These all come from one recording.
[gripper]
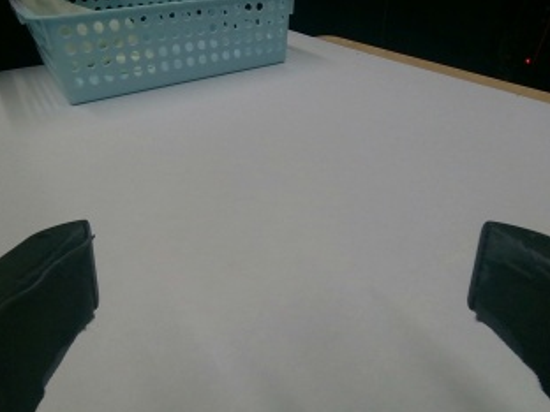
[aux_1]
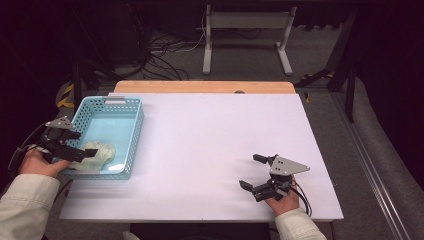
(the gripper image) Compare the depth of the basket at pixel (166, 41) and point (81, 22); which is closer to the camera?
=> Going with point (81, 22).
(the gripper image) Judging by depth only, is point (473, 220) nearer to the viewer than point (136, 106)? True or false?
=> true
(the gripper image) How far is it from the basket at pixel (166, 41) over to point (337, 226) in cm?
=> Around 27.7 cm, point to point.
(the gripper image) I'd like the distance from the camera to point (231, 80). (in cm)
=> It's 42.1 cm away.
